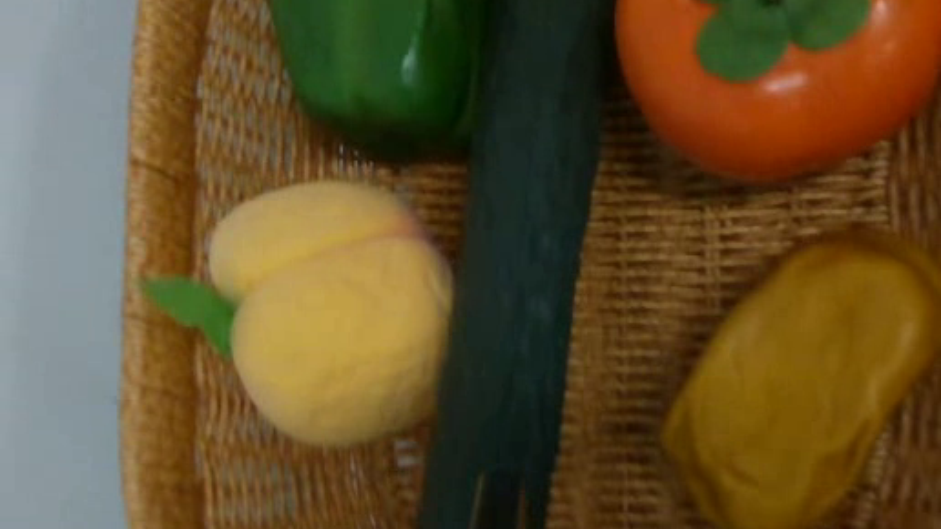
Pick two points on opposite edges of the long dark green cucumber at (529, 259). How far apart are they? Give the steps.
Actual span ~ 3.4 cm
Endpoints: (463, 250), (578, 266)
Span in the image = sqrt((578 - 463)**2 + (266 - 250)**2) = 116 px
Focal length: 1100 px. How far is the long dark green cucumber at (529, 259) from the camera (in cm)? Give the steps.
Depth = focal length * actual span / span in the image = 1100 * 3.4 / 116 = 32.2 cm
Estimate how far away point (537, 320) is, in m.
0.311
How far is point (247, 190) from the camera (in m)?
0.369
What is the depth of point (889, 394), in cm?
28.5
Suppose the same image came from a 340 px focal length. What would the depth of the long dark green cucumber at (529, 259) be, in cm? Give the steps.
Depth = focal length * actual span / span in the image = 340 * 3.4 / 116 = 10.0 cm
